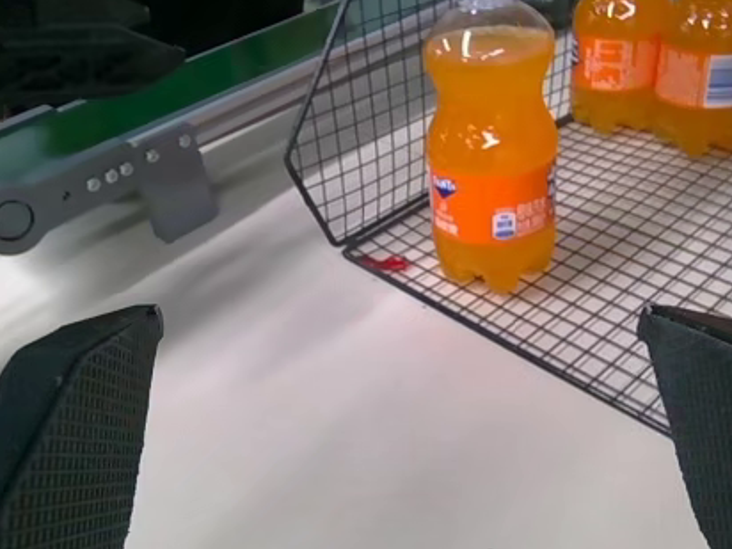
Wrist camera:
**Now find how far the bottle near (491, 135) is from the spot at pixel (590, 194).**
13.9 cm.

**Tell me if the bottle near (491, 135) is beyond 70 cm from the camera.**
No.

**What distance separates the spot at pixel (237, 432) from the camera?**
30.2 cm.

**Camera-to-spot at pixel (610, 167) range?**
45.0 cm.

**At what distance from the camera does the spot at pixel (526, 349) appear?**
32.5 cm.

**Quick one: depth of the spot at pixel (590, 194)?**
42.8 cm.

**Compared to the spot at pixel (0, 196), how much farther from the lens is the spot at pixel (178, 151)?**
7.5 cm.

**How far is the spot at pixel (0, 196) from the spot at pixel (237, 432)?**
17.7 cm.

